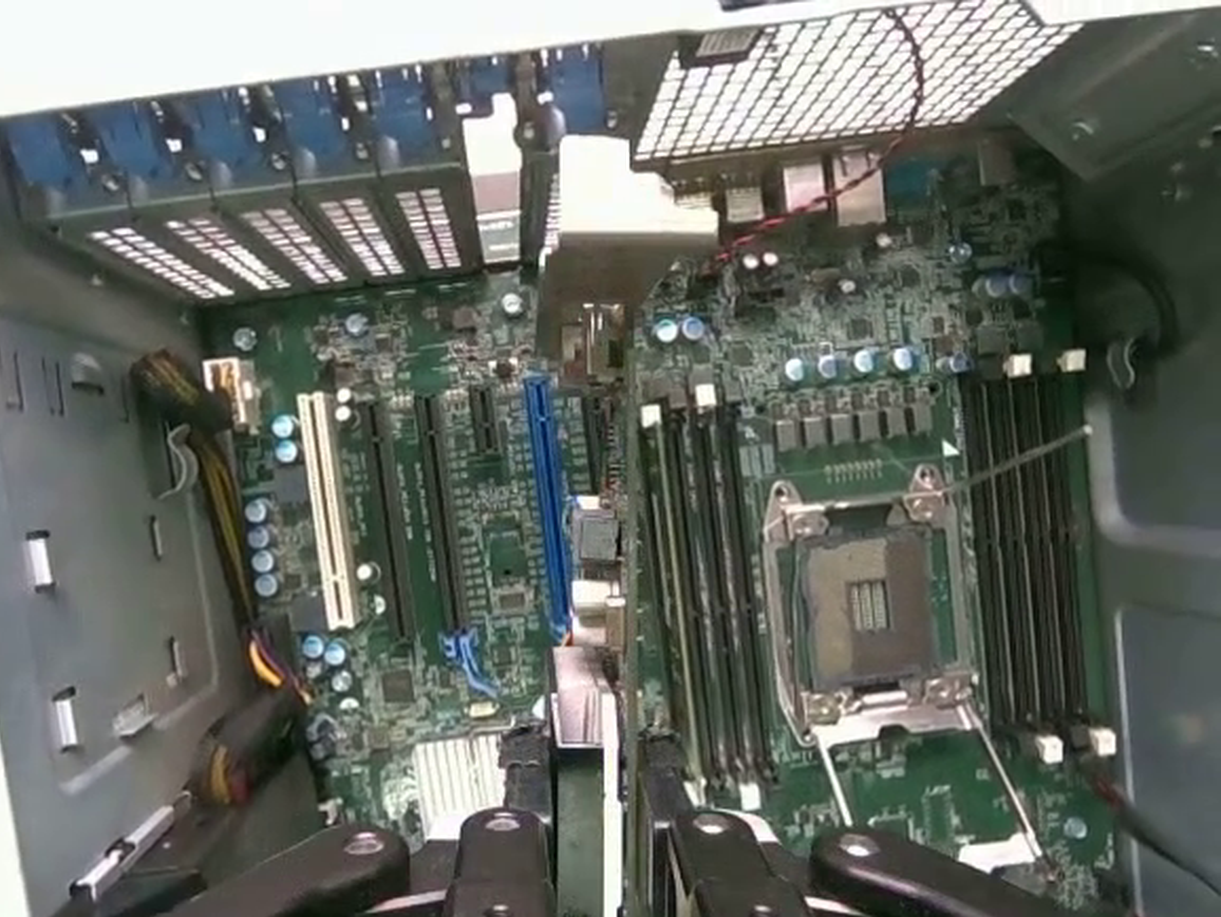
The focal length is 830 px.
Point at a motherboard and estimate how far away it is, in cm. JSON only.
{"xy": [824, 463], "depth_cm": 31.5}
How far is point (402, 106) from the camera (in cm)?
18.8
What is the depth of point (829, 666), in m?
0.317
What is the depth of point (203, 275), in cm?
26.5
